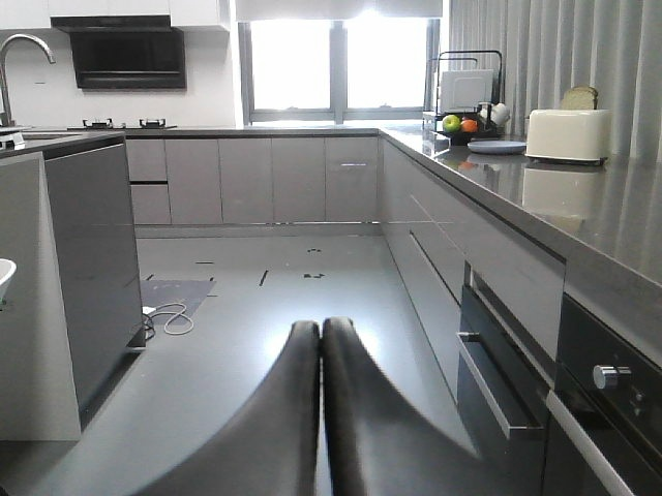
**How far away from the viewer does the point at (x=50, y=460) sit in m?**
approximately 1.49 m

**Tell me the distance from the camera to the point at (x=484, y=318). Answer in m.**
approximately 1.26 m

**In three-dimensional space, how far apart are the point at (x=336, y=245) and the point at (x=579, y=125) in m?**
approximately 2.36 m

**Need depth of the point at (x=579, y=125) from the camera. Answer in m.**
approximately 1.46 m

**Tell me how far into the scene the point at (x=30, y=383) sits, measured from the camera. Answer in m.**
approximately 1.55 m

